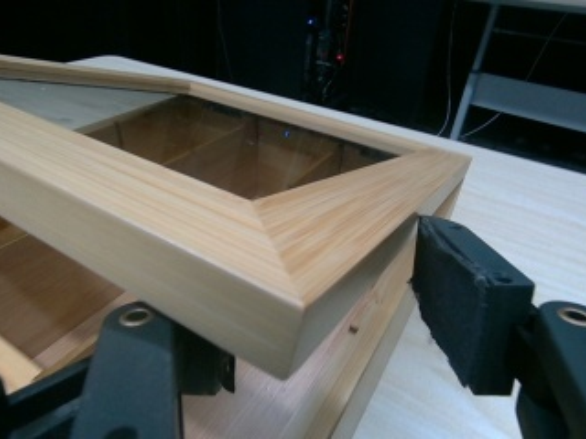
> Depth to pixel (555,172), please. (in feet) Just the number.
1.4
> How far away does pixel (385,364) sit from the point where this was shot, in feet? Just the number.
0.7
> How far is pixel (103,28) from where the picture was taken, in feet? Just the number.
4.7
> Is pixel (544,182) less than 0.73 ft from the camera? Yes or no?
No
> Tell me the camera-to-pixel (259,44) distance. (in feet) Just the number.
5.8
